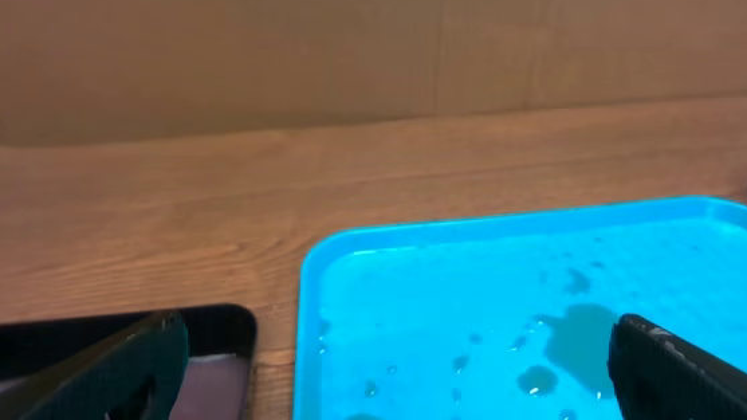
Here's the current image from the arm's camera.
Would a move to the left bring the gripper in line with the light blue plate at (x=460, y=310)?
no
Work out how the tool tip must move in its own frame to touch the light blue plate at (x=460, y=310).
right by 46 mm, down by 151 mm, forward by 171 mm
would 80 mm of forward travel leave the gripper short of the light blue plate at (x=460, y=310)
yes
